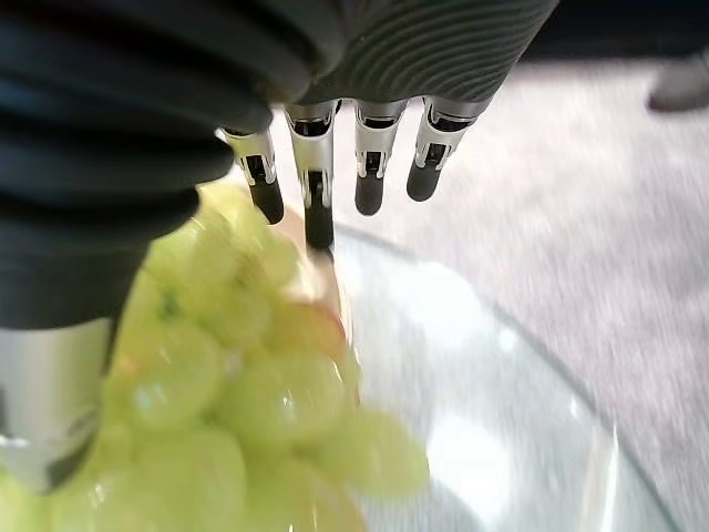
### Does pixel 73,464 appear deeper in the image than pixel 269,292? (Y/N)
N

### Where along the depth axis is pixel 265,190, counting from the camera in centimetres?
15.2

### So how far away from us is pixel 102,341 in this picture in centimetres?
6.5

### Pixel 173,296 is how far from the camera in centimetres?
10.0

